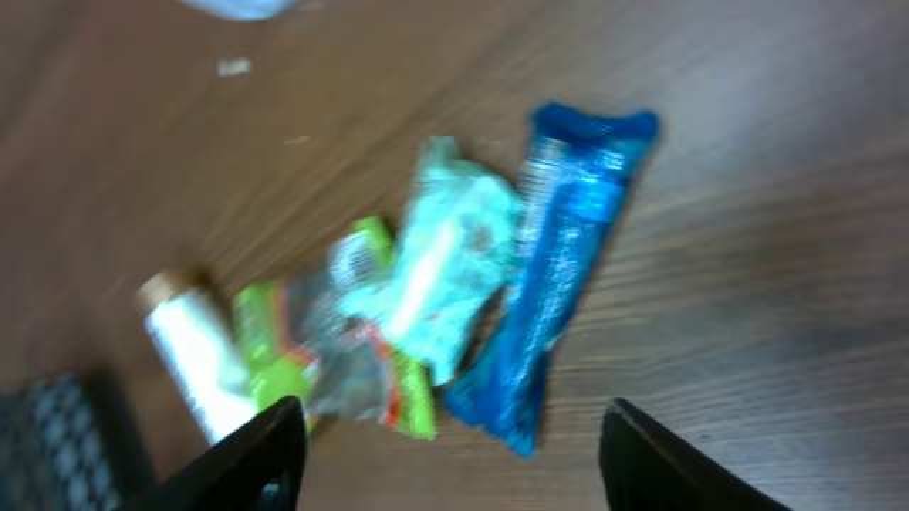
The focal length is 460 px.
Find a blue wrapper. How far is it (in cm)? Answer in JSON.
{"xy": [588, 149], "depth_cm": 20.4}
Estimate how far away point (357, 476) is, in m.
0.368
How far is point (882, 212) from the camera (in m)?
0.179
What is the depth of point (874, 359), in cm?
18.8
